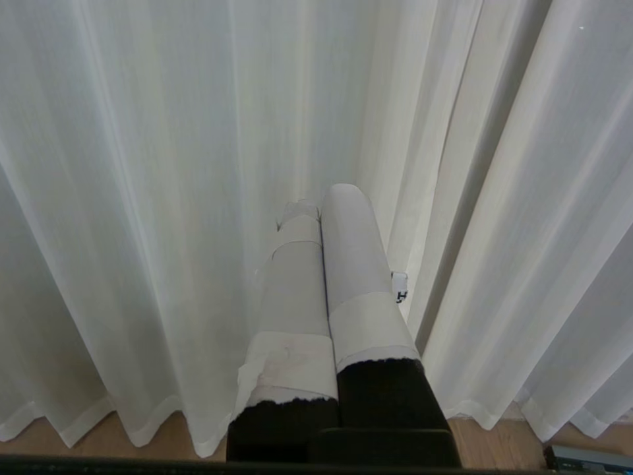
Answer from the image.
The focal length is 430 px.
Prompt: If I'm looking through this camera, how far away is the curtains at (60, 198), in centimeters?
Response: Roughly 64.3 cm from the viewpoint.

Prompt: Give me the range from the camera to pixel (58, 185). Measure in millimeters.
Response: I'd say 627 mm.

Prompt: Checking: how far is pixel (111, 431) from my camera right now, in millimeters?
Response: Its depth is about 1126 mm.

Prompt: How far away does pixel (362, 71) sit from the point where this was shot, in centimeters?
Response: Depth: 53.6 cm.

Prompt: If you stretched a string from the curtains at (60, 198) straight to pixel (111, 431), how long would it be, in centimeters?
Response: 78.3 cm

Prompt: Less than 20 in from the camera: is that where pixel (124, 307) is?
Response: no

